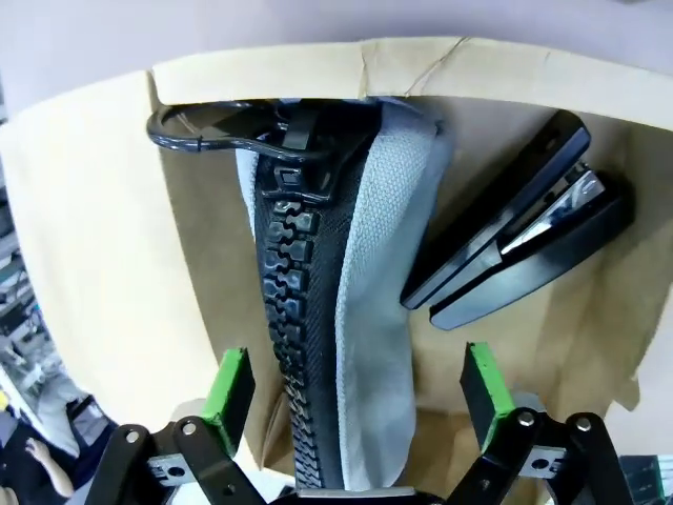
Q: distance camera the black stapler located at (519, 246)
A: Its depth is about 6.4 inches.
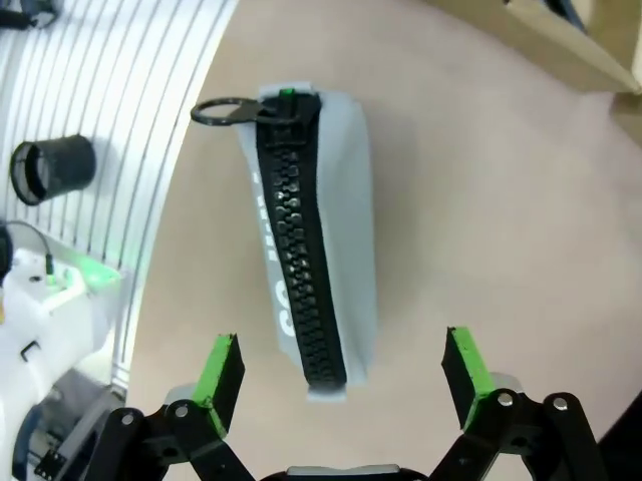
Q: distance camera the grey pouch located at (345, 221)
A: Its depth is about 8.1 inches.
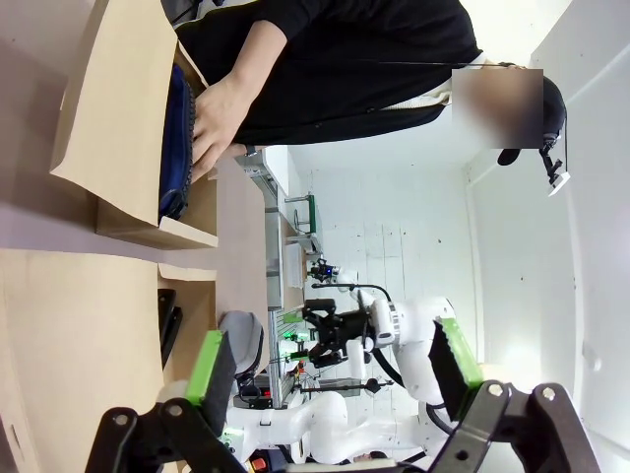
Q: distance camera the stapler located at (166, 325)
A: Its depth is about 18.3 inches.
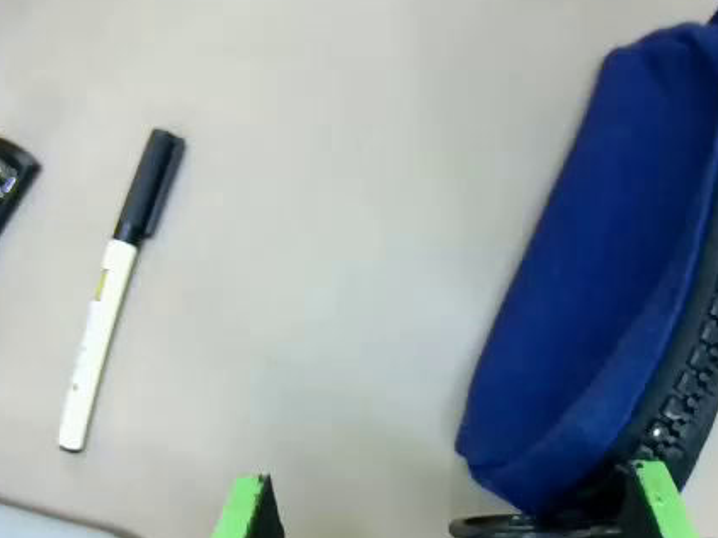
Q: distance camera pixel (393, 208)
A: Its depth is about 10.1 inches.
